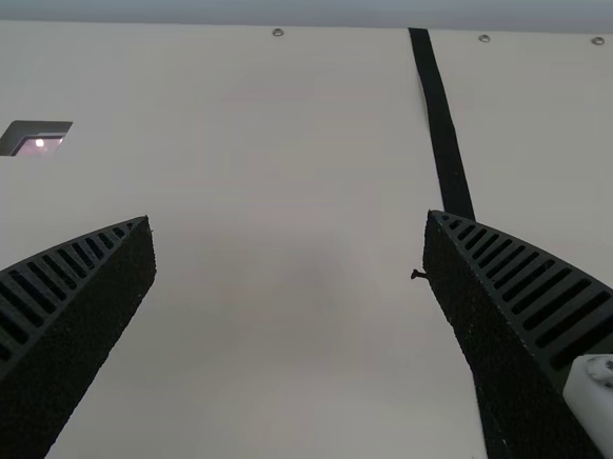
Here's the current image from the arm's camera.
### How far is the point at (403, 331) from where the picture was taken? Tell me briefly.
The point at (403, 331) has a depth from the camera of 27.5cm.

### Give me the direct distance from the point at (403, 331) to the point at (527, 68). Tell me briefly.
From the point at (403, 331) to the point at (527, 68) it is 36.0cm.

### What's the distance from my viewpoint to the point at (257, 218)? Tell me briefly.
Along the camera's viewing axis, the point at (257, 218) is 33.1cm out.

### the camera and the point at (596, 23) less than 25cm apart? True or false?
false

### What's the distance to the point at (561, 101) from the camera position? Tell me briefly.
The point at (561, 101) appears at a camera distance of 42.3cm.

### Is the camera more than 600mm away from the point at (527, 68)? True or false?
false

